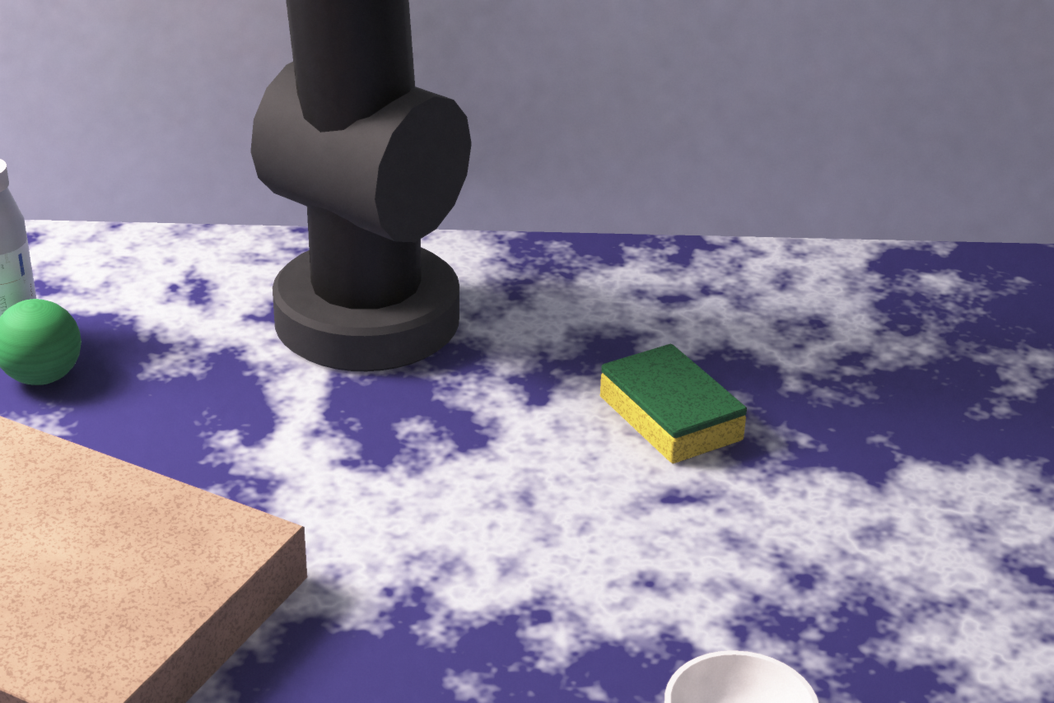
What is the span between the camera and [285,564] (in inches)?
37.92

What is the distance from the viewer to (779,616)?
974mm

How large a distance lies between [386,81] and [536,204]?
0.876ft

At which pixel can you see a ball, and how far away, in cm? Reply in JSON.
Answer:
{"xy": [38, 342], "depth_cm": 111.5}

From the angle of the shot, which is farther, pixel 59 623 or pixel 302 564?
pixel 302 564

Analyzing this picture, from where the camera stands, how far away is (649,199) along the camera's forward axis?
1326 mm

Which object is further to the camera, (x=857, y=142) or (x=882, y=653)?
(x=857, y=142)

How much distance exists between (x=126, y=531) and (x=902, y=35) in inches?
26.00

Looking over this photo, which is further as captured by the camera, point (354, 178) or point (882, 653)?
point (354, 178)

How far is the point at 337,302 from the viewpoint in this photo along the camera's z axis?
3.856 feet

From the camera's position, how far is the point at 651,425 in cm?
109.9

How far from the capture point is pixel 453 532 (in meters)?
1.030

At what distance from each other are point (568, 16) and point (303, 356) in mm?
313

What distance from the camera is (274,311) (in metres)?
1.196

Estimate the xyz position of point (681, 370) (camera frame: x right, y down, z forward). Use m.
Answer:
(0.101, 0.013, 1.134)

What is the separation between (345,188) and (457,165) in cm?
8.8

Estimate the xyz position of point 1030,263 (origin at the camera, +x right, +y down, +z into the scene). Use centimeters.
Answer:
(38.4, -6.7, 131.9)

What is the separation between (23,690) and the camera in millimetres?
857
